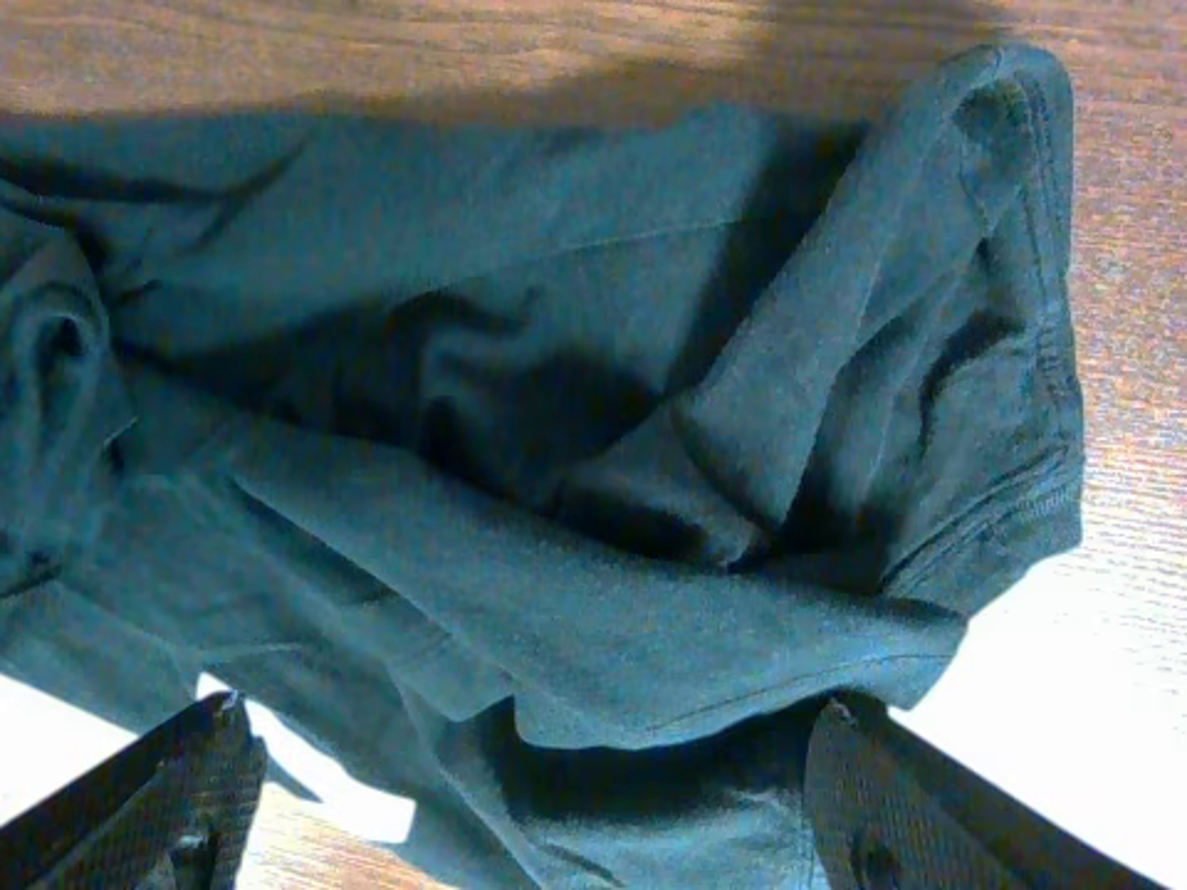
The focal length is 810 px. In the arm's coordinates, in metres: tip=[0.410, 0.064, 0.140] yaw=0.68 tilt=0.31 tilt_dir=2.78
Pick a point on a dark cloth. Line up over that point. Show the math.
Dark cloth: at (530, 441)
Where the gripper would land: (599, 528)
Error right in the picture ≈ -0.020 m
Error up in the picture ≈ 0.016 m
Picture right, in the arm's axes = (cos(yaw), sin(yaw)) = (cos(0.68), sin(0.68)) = (0.778, 0.629)
Picture up, in the arm's axes = (-sin(yaw), cos(yaw)) = (-0.629, 0.778)
Move = error right × picture right + error up × picture up = -0.020 × (0.778, 0.629) + 0.016 × (-0.629, 0.778) = (-0.026, 0.000) m
Target = tip + move = (0.410, 0.064) + (-0.026, 0.000) = (0.384, 0.064) m
Length of the move = √((-0.026)² + 0.000²) = 0.026 m
Lined up already (within 0.02 m)? 0.026 ≥ 0.02, so no
